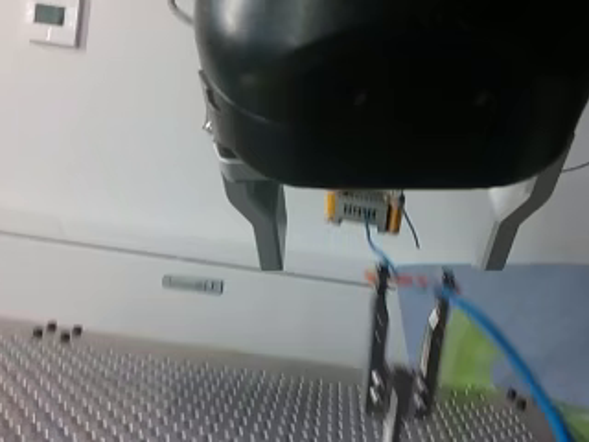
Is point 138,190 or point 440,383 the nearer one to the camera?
point 440,383

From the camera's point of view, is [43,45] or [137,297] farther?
[43,45]

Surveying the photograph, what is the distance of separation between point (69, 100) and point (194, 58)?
31.1 cm

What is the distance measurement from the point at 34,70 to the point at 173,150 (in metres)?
0.371

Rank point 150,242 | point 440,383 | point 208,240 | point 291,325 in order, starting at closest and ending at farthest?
1. point 440,383
2. point 291,325
3. point 150,242
4. point 208,240

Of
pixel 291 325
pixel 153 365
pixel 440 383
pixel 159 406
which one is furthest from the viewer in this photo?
pixel 291 325

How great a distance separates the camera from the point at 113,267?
1127mm

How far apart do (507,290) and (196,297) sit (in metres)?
0.595

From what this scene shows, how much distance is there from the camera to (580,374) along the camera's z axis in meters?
0.756

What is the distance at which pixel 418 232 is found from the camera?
4.087 feet

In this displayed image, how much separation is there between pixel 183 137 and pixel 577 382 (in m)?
0.991

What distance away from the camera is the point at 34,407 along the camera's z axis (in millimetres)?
450

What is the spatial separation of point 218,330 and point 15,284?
40.3 cm

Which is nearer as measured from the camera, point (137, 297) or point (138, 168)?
point (137, 297)

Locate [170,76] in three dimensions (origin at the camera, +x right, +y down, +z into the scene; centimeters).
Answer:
(-29.0, -33.9, 135.8)

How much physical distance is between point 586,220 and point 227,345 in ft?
2.741

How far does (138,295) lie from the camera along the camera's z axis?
3.696 ft

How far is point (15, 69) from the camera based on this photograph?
138.1 centimetres

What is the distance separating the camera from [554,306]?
0.927 m

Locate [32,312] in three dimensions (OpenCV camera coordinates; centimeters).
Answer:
(-51.3, 18.0, 114.1)

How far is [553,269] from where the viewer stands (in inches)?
41.49

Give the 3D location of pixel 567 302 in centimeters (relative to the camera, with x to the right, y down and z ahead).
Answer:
(47.5, 14.2, 93.8)

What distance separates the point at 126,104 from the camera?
136.7cm
